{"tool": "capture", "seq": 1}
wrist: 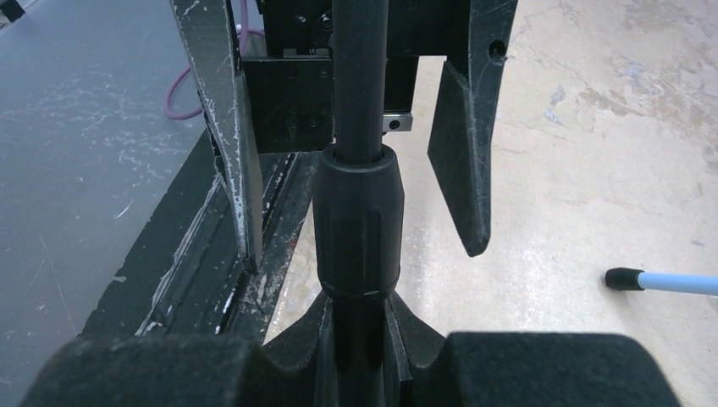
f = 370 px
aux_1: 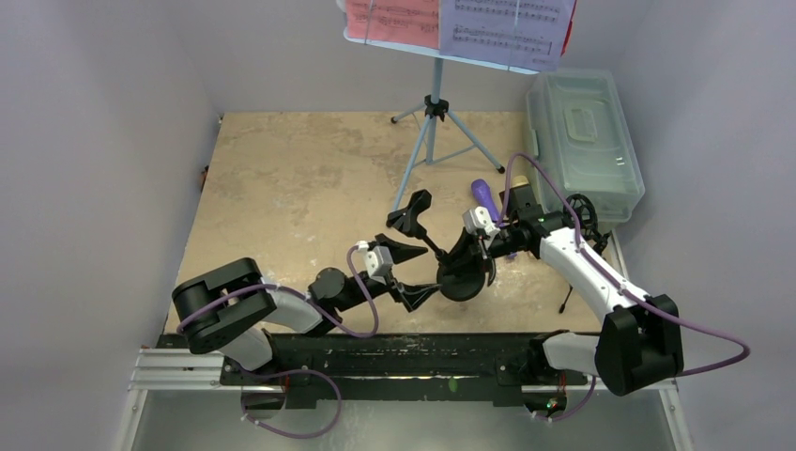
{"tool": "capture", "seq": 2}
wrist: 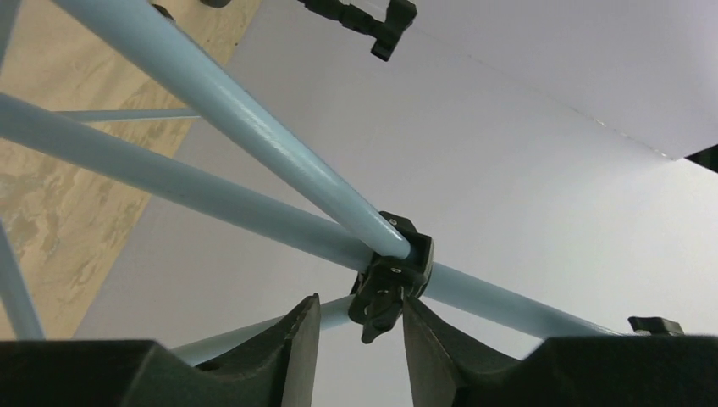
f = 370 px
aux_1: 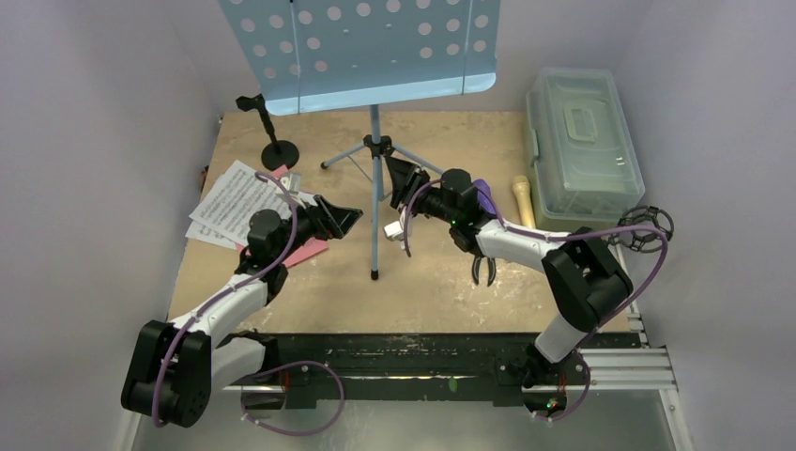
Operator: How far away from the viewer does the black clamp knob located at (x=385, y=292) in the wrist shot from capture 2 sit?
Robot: ~17.0 cm.
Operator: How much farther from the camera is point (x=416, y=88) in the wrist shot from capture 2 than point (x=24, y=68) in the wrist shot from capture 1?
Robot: 17.7 cm.
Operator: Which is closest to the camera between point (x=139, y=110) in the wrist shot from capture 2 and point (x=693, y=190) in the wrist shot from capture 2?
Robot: Point (x=139, y=110) in the wrist shot from capture 2.
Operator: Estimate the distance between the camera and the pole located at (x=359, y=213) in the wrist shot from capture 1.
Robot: ~9.1 cm.
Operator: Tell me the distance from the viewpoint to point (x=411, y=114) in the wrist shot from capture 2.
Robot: ~65.7 cm.
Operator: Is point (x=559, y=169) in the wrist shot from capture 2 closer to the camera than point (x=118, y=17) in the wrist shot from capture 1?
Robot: No.
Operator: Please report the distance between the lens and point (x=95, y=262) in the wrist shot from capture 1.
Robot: ~33.8 cm.
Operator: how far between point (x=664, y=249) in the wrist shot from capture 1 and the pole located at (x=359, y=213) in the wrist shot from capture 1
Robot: ~37.3 cm.
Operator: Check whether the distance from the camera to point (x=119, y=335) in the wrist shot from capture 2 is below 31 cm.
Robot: No.
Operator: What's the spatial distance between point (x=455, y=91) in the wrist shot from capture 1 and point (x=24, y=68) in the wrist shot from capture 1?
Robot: ~62.7 cm.
